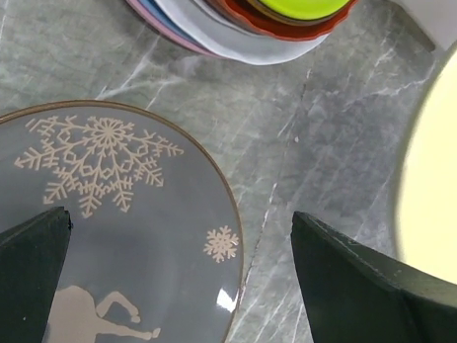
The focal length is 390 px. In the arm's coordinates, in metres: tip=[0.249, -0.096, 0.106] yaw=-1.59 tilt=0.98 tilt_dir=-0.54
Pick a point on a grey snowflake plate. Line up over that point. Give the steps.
Grey snowflake plate: at (149, 289)
Where the gripper would land: (94, 193)
Error right in the image ≈ 0.038 m
Error up in the image ≈ -0.065 m
Image right, in the arm's axes = (cos(yaw), sin(yaw)) = (cos(-1.59), sin(-1.59)) = (-0.019, -1.000)
Image up, in the arm's axes = (-sin(yaw), cos(yaw)) = (1.000, -0.019)
Move = error right · image right + error up · image up = 0.038 · (-0.019, -1.000) + (-0.065) · (1.000, -0.019) = (-0.066, -0.037) m
New position = tip + move = (0.249, -0.096) + (-0.066, -0.037) = (0.183, -0.133) m
Distance to move = √((-0.066)² + (-0.037)²) = 0.076 m
Lined up before the move (within 0.02 m)? 0.076 ≥ 0.02, so no
